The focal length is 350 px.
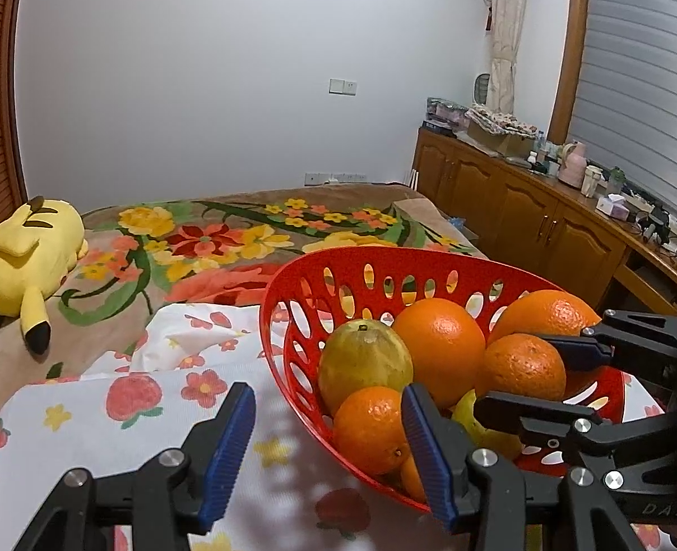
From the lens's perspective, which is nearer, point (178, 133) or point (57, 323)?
point (57, 323)

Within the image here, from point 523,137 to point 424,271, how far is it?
169.7cm

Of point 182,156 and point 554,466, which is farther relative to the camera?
point 182,156

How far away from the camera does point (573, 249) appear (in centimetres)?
124.0

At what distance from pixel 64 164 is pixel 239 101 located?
41.64 inches

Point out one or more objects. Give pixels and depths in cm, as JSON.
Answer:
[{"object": "bed", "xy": [222, 232], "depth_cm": 102.7}, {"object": "white floral cloth", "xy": [70, 434], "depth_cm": 17.5}]

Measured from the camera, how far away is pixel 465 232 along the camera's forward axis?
1.828 m

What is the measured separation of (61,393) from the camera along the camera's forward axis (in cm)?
20.2

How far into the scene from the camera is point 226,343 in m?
0.535

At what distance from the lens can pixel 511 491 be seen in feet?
0.193

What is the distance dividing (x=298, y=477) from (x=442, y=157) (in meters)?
2.099

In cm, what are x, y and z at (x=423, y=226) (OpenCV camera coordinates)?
(31.6, -18.5, 125.5)

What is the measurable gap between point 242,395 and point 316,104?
2.015 m

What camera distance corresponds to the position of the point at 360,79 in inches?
71.91

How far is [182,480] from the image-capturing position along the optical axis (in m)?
0.064

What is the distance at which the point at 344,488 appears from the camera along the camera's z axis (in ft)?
0.630

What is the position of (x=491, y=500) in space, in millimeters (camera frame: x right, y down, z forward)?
(34, 48, 57)

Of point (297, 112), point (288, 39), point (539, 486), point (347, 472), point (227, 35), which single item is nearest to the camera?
point (539, 486)
